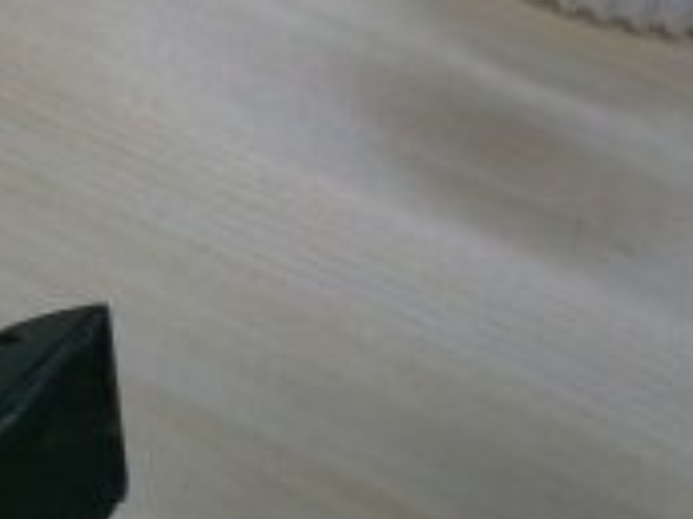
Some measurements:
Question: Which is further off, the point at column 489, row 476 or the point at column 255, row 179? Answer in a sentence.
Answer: As for the point at column 489, row 476 and the point at column 255, row 179, the farther away is the point at column 255, row 179.

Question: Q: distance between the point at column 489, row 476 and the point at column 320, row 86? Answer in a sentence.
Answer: The 3D distance between the point at column 489, row 476 and the point at column 320, row 86 comes to 8.9 centimetres.

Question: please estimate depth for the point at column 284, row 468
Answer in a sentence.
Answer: The distance from the camera to the point at column 284, row 468 is 16.4 centimetres.

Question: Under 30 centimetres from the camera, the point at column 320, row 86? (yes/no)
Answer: yes

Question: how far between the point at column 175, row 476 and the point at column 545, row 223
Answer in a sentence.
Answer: distance from the point at column 175, row 476 to the point at column 545, row 223 is roughly 8.7 centimetres

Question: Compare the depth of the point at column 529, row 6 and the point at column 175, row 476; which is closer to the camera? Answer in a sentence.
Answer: Of the point at column 529, row 6 and the point at column 175, row 476, nearest the camera position is the point at column 175, row 476.

